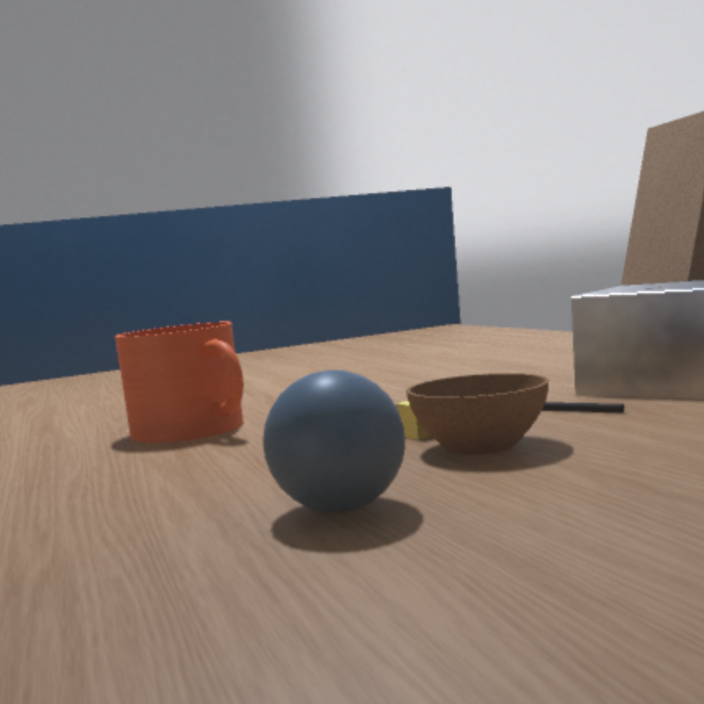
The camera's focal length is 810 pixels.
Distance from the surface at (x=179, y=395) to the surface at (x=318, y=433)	10.3 inches
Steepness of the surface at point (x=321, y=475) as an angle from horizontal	76°
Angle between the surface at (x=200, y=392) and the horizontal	90°
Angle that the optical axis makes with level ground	6°
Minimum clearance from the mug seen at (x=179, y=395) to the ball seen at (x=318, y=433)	6.6 inches
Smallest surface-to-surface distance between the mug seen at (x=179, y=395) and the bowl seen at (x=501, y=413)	5.3 inches
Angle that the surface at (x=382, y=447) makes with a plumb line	0°
